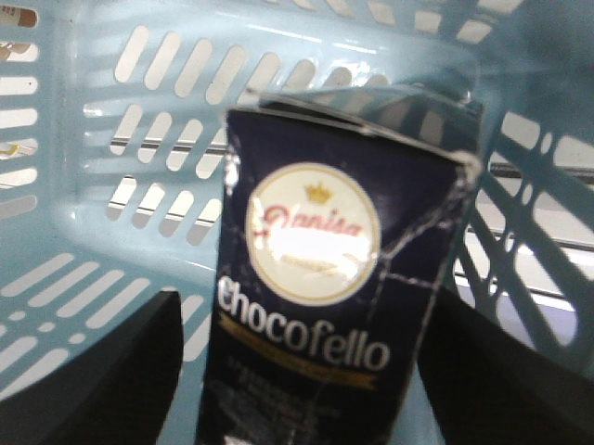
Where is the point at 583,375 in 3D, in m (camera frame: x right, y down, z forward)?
(0.083, 0.048, 0.134)

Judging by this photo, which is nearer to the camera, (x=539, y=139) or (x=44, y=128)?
(x=539, y=139)

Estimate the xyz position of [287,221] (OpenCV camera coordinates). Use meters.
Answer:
(-0.002, 0.002, 0.081)

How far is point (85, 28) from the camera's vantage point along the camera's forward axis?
0.828 ft

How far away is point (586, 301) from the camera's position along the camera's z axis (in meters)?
0.11

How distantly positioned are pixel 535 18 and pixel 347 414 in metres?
0.14

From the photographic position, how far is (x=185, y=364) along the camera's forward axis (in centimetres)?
21.6

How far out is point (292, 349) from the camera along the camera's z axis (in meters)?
0.09

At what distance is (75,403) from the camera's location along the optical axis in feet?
0.22

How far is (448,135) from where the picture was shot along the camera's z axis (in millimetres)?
89

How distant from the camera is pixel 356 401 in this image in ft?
0.28

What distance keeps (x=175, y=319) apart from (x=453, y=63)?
160 millimetres

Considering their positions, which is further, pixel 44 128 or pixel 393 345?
pixel 44 128

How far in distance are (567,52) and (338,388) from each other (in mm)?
137

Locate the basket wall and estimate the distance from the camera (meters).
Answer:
(94,233), 0.284 meters

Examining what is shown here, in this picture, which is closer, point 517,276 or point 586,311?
point 586,311

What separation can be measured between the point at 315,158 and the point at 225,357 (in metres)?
0.04

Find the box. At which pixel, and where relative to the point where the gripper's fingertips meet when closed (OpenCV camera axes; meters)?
(325,279), offset (0.005, -0.017, -0.040)

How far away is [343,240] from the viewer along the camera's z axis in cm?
7.8
